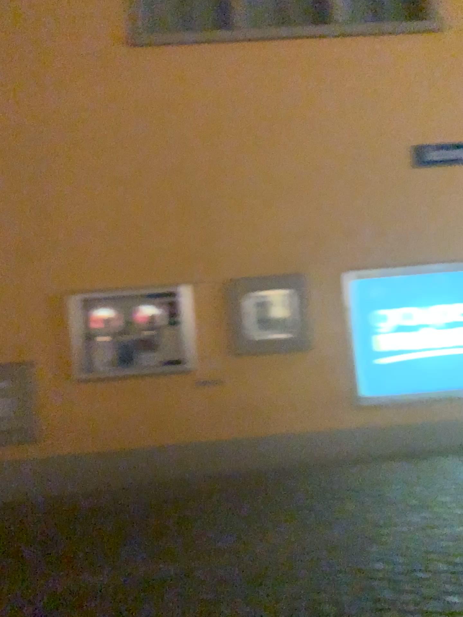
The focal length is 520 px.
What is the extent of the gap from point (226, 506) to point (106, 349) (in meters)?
1.74

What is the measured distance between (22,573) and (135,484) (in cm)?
137

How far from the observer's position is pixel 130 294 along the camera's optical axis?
477 cm

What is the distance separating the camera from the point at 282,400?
487 cm

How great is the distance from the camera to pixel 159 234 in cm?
480

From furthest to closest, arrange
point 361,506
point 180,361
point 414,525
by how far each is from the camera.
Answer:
point 180,361, point 361,506, point 414,525

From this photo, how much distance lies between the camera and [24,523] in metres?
4.05

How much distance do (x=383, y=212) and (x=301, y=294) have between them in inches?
43.5

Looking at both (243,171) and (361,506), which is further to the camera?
(243,171)

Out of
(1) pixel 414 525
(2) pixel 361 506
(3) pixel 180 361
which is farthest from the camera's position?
(3) pixel 180 361

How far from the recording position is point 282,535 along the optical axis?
11.4ft

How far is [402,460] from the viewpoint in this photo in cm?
456

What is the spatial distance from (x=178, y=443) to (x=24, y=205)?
2.59 meters

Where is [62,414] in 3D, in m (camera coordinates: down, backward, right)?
(1.02, -4.72, -1.52)

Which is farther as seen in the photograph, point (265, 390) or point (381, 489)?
point (265, 390)

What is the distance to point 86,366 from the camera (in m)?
4.73

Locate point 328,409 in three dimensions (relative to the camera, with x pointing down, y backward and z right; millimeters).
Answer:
(1015, -4902, 916)

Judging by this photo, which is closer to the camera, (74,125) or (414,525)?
(414,525)

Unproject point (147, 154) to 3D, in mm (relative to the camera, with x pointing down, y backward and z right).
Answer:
(-1358, -4801, -767)

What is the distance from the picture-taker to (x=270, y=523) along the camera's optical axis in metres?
3.67

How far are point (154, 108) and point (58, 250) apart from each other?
5.21 feet

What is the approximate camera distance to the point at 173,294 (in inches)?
188

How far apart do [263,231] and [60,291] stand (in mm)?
1933
